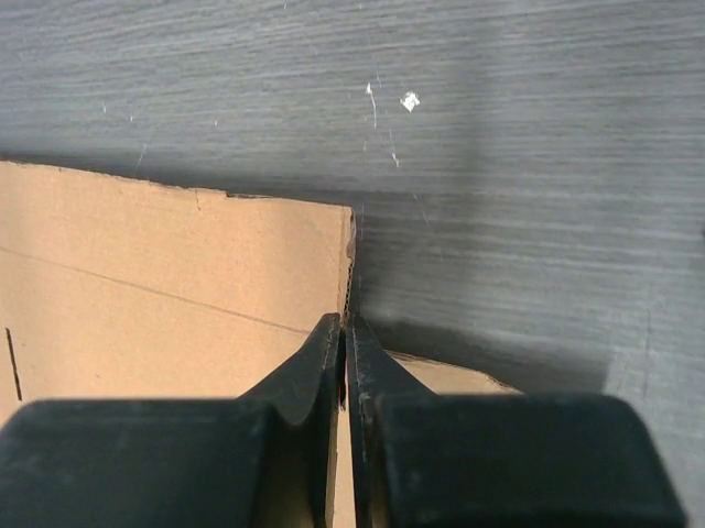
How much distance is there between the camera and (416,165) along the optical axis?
0.186 m

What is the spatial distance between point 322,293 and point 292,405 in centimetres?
12.8

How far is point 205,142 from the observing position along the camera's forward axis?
224 mm

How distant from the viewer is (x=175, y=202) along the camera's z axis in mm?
227

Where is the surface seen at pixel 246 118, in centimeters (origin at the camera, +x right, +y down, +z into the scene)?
(-5.0, -7.5, 21.3)

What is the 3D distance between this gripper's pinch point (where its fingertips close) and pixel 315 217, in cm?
6.3

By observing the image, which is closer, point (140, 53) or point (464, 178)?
point (464, 178)

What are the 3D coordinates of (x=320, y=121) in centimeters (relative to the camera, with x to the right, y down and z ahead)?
(-1.2, -6.8, 19.9)

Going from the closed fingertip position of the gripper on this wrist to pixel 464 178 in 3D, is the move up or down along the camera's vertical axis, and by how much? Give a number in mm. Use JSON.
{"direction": "up", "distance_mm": 55}

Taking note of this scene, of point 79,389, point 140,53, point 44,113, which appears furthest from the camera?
point 79,389

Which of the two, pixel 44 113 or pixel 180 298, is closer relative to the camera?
pixel 180 298

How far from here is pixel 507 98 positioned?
0.553ft

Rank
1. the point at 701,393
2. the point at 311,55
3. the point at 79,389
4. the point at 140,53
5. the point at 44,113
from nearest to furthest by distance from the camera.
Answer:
the point at 701,393 → the point at 311,55 → the point at 140,53 → the point at 44,113 → the point at 79,389

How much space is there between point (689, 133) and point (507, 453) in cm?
17.1

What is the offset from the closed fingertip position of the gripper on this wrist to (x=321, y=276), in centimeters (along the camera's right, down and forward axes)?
(-1.0, -1.4, 5.1)

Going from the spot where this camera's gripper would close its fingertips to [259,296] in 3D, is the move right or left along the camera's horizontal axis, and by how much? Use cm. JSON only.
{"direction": "left", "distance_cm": 4.1}

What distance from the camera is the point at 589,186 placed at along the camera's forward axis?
0.536 ft

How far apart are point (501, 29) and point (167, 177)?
0.179 m

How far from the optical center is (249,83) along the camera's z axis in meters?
0.209

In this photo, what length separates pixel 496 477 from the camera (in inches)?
1.20

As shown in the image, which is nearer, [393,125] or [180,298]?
[393,125]

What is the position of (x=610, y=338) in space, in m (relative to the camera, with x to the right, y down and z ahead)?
(0.105, 0.027, 0.170)

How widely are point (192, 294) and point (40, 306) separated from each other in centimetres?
13.8

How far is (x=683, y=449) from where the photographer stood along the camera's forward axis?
0.550 ft

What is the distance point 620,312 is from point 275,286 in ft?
0.487

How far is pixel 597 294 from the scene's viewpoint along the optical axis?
0.555 feet

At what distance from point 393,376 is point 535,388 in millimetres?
123
